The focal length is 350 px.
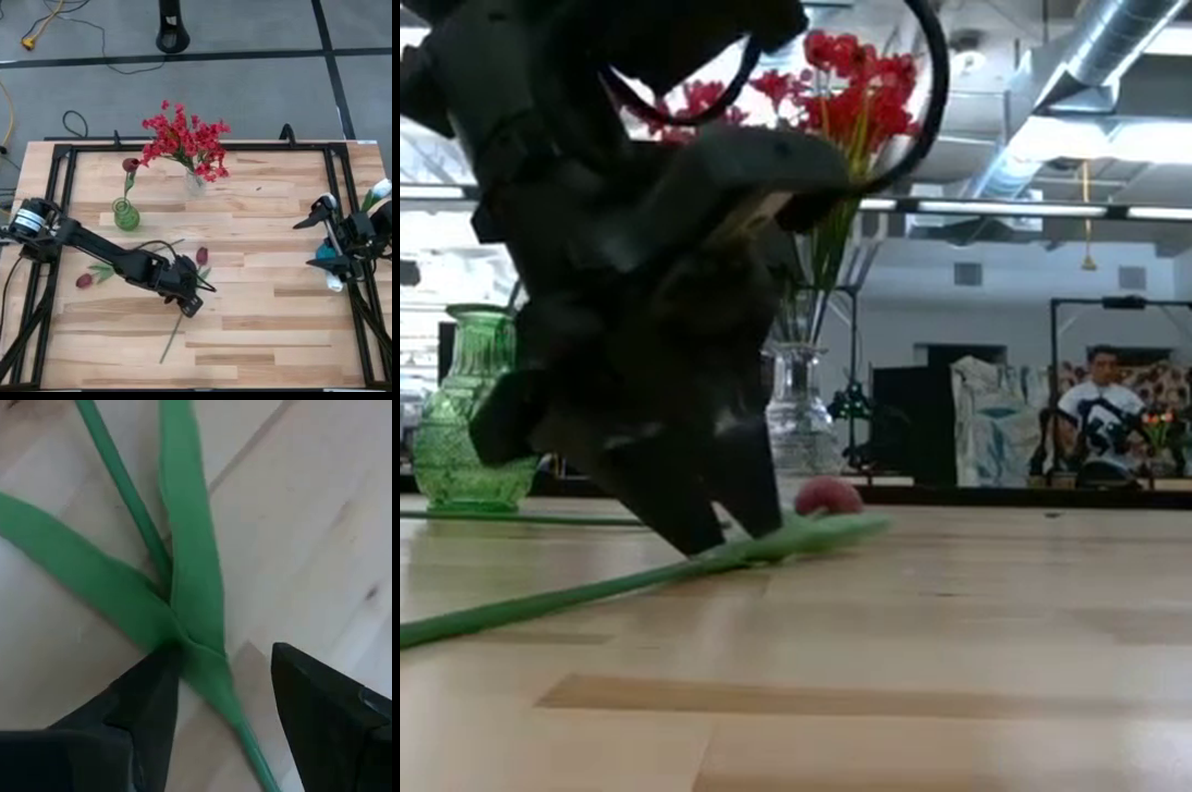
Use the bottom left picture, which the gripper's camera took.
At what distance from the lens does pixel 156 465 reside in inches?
3.92

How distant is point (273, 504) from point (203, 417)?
35mm

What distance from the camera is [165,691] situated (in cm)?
8.2

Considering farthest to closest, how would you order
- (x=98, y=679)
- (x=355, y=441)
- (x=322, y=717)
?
1. (x=355, y=441)
2. (x=98, y=679)
3. (x=322, y=717)

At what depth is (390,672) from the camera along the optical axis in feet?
0.46

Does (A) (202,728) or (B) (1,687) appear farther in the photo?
(A) (202,728)

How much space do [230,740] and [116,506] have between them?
0.263 feet

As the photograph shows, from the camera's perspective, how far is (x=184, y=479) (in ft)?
0.33

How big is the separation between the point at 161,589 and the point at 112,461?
3.6 cm

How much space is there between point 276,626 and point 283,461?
0.181 feet

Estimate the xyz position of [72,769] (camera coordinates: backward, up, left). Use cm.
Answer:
(-3.6, -1.8, 1.3)

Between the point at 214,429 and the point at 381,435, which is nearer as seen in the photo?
the point at 214,429

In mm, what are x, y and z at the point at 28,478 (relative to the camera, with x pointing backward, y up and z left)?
(-87, 29, 42)

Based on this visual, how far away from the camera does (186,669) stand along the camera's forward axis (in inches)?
4.08

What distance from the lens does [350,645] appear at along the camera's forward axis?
13.2cm

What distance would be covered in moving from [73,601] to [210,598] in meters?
0.04

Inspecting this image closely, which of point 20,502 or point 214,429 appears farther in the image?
point 214,429

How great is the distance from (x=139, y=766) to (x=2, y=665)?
4.7 centimetres

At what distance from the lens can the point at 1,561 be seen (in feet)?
0.28

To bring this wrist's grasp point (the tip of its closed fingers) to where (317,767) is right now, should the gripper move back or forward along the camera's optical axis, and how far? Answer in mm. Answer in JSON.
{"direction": "back", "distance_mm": 34}

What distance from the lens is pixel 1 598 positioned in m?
0.09

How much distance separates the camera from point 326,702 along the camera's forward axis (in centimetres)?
7.1

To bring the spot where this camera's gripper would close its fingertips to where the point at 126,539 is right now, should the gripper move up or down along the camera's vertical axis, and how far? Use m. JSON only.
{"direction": "up", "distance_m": 0.036}

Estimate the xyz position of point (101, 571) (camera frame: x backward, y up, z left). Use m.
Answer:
(-0.092, 0.006, 0.025)

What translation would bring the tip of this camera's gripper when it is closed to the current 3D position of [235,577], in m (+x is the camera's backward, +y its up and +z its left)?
(-0.002, 0.026, -0.004)

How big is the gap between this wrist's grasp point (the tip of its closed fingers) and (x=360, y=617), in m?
0.06

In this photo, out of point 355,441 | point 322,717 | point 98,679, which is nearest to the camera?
point 322,717
